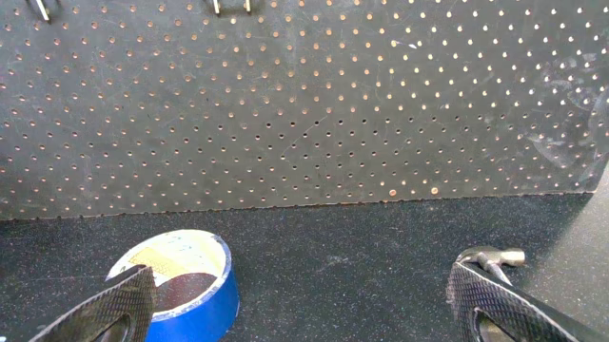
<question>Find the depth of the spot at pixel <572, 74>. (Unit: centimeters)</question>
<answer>30.9 centimeters</answer>
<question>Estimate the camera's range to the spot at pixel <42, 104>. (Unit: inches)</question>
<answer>12.6 inches</answer>
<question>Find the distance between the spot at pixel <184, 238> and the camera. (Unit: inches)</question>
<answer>10.8 inches</answer>
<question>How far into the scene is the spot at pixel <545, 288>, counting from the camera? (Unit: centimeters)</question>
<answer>26.2 centimeters</answer>
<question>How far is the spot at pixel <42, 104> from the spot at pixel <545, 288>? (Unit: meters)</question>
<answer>0.507 meters</answer>
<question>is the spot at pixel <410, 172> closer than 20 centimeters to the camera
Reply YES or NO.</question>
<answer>NO</answer>
